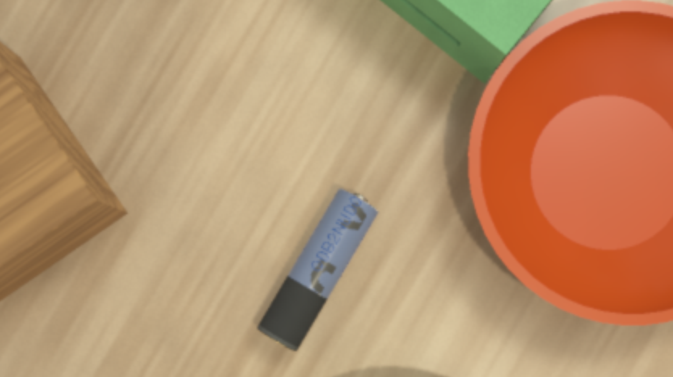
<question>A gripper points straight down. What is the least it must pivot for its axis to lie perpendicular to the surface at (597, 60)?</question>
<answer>42 degrees</answer>
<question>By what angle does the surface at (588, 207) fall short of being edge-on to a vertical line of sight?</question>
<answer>90 degrees</answer>
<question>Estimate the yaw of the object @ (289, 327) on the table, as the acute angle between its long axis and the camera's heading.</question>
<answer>26 degrees</answer>
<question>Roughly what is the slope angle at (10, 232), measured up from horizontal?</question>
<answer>0 degrees</answer>
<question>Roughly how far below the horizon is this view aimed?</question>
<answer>83 degrees</answer>
